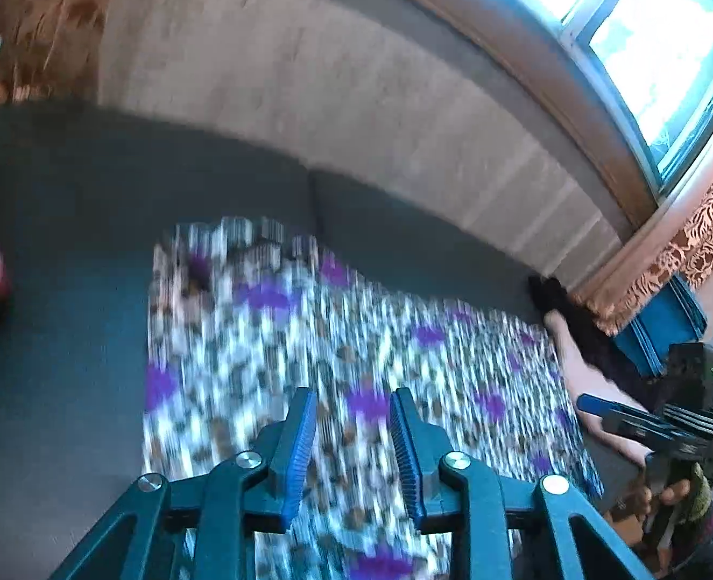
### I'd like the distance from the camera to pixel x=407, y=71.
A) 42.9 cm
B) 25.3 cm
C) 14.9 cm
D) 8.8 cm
A

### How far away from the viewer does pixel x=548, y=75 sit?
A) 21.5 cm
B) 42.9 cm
B

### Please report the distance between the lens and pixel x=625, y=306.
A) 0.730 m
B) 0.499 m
A

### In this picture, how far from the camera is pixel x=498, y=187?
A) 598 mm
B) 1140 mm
A

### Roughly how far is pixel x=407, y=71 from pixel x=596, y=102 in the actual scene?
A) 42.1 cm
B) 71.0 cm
A

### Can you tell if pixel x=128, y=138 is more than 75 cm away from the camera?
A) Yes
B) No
B

